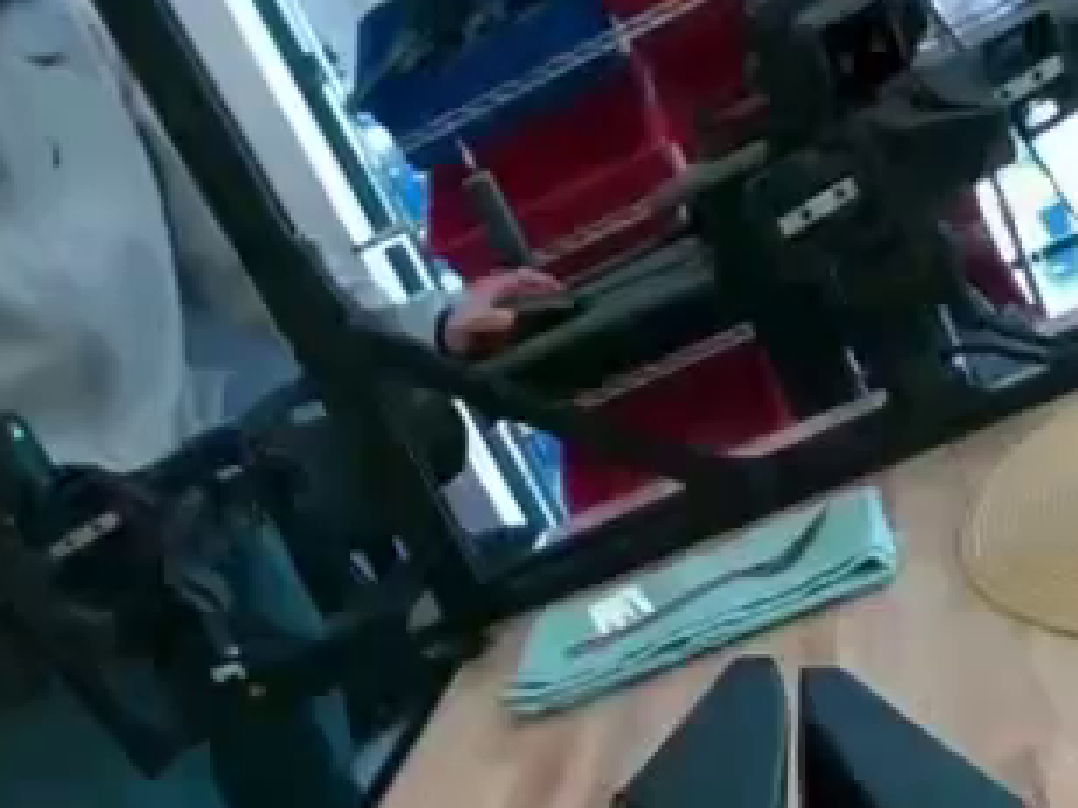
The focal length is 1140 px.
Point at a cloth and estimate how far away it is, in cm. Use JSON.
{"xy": [845, 568], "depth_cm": 61.5}
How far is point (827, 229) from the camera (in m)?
0.557
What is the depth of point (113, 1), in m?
0.633
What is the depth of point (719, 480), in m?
0.775
